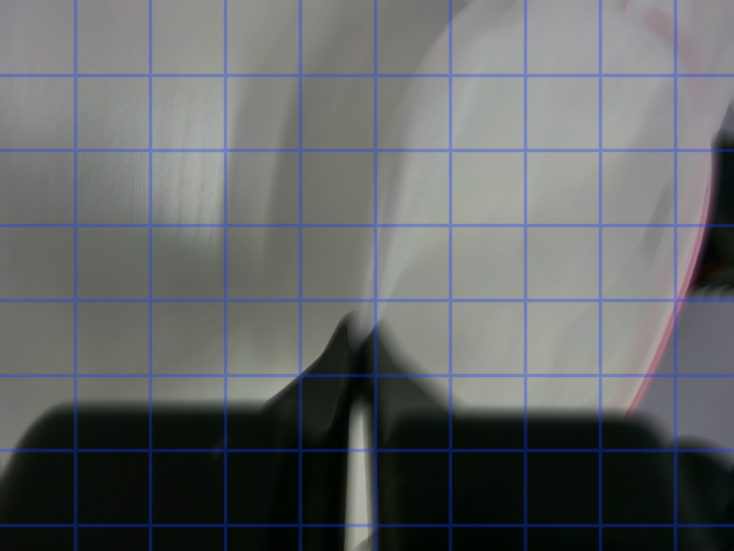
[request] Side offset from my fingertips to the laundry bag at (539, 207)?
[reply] Close to 7.6 cm right.
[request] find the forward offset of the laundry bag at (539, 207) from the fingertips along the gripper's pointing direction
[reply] 6.1 cm from the fingertips.
